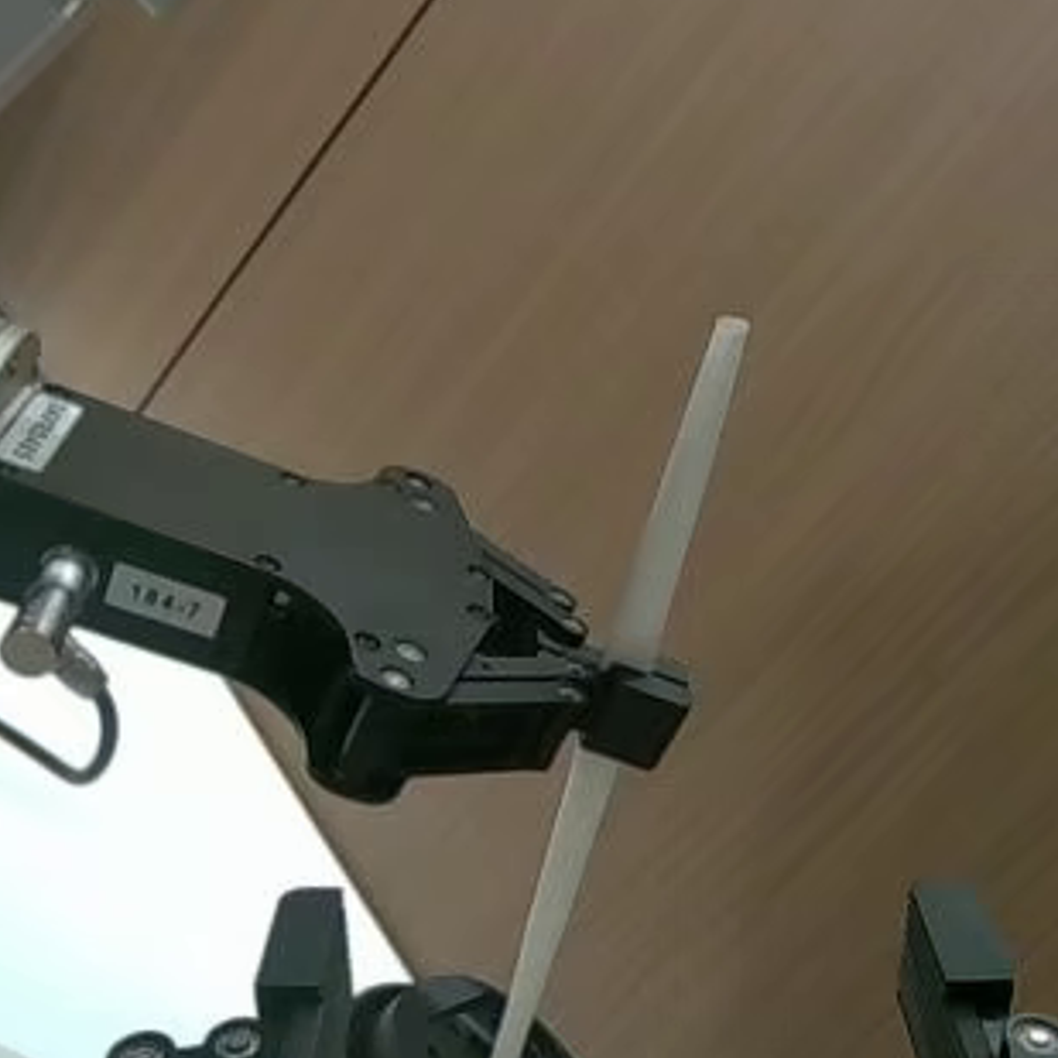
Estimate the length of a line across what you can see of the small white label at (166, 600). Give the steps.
Real span ≈ 2.1 cm
Edge pixels: (111, 582), (222, 619)
Span in the image = sqrt((222 - 111)^2 + (619 - 582)^2) = 117 px
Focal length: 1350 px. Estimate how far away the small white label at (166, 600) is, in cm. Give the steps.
Distance = focal length * real span / span in the image = 1350 * 2.1 / 117 = 24.2 cm
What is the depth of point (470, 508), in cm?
61.8
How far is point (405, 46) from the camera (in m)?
0.687
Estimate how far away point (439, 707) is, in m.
0.240
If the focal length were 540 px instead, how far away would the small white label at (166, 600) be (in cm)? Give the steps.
Distance = focal length * real span / span in the image = 540 * 2.1 / 117 = 9.7 cm
